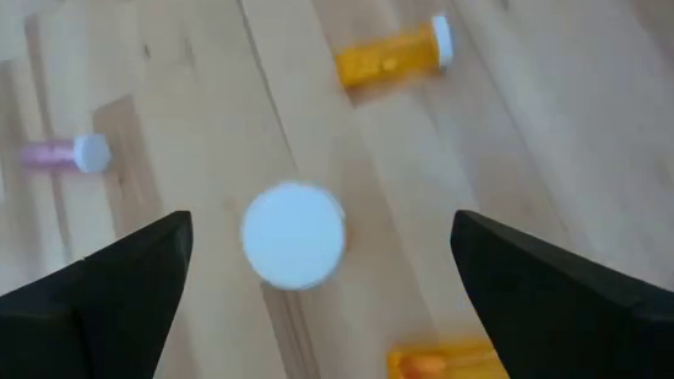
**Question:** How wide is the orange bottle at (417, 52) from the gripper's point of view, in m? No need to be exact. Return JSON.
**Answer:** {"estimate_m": 0.02}

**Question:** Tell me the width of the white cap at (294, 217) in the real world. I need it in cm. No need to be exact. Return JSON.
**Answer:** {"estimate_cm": 4}

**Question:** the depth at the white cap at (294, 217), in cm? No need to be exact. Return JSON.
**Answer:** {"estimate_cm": 17}

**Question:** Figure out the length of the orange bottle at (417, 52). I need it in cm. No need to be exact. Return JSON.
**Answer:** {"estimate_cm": 6}

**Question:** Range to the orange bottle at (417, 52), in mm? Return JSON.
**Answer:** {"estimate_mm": 216}

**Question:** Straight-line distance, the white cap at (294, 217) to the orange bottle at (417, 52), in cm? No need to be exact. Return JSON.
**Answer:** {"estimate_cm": 12}

